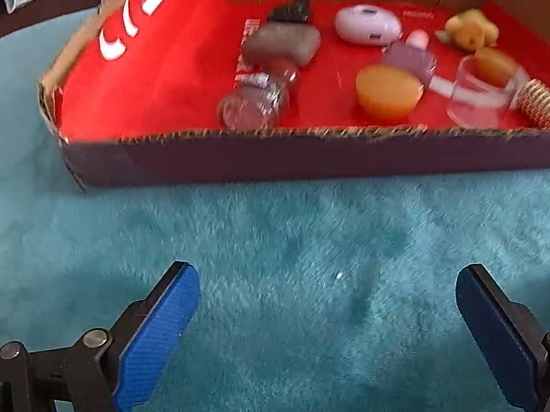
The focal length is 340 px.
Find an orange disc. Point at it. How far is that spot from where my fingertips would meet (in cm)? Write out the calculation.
Where the fingertips would meet: pixel (324, 261), depth ≈ 13.1 cm
Orange disc: pixel (388, 91), depth ≈ 18.1 cm
Forward = object depth - fingertip depth = 18.1 - 13.1 = 5.0 cm
Right of the fingertips ≈ 3.5 cm
Down from the fingertips ≈ -7.9 cm
Total distance = √(forward² + right² + down²) = √(5.0² + 3.5² + (-7.9)²) = 10.0 cm
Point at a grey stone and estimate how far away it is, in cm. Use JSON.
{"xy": [282, 42], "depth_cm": 21.5}
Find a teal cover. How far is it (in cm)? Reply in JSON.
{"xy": [306, 256], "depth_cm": 13.3}
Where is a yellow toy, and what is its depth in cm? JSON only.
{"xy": [471, 28], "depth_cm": 25.5}
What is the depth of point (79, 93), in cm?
12.5
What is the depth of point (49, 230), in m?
0.125
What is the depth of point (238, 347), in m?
0.105
